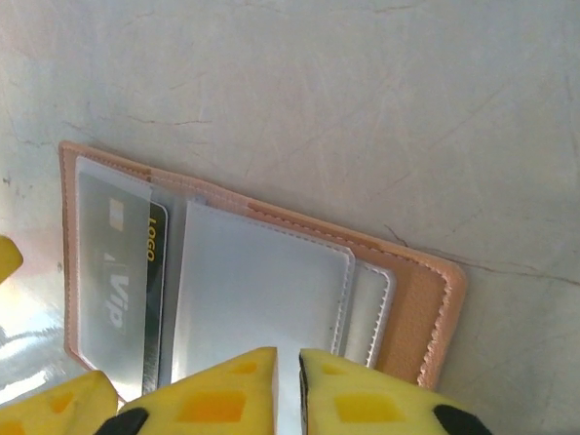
[INFO] the point at (98, 212) camera distance: 15.7 cm
[INFO] the point at (19, 114) camera distance: 18.7 cm
[INFO] the point at (153, 257) camera distance: 13.9 cm
[INFO] the point at (158, 89) camera distance: 12.9 cm
[INFO] the point at (197, 244) camera distance: 12.7 cm
[INFO] the point at (67, 105) camera distance: 16.1 cm
